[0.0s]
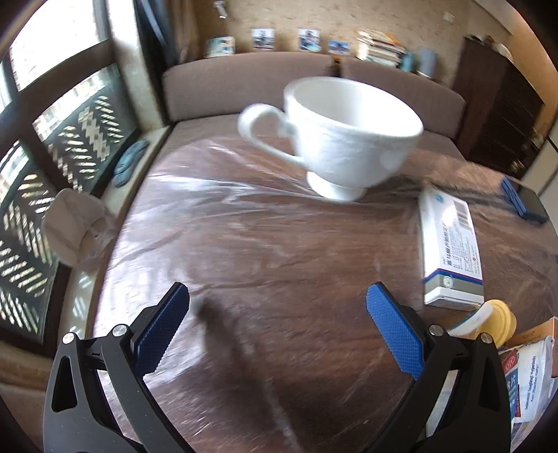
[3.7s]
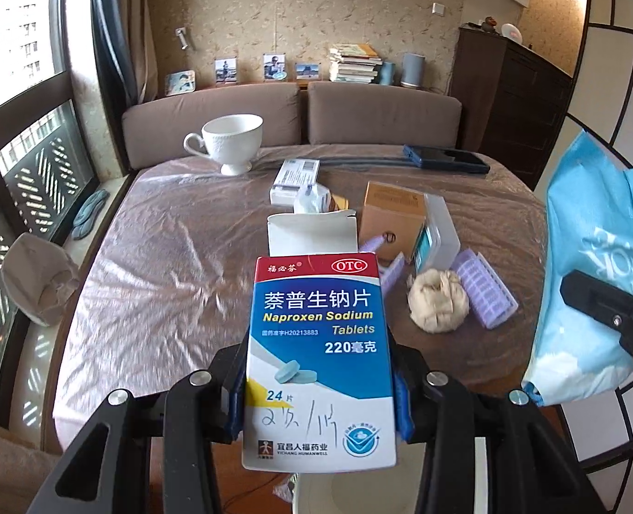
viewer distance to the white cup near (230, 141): 323 mm
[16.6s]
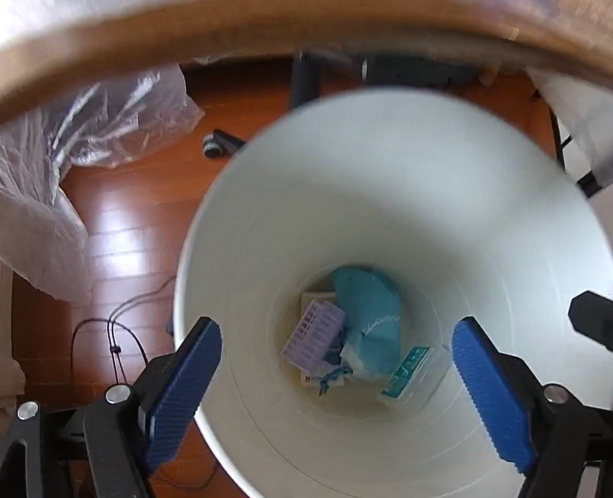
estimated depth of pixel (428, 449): 243 mm
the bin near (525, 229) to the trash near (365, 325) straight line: 188 mm
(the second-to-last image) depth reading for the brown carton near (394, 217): 242 mm
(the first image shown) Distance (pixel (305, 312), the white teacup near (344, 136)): 91 mm
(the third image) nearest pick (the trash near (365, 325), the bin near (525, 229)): the bin
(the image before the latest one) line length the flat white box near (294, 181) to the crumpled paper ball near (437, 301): 218 mm
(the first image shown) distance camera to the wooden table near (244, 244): 129 mm
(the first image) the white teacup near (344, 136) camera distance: 91 mm
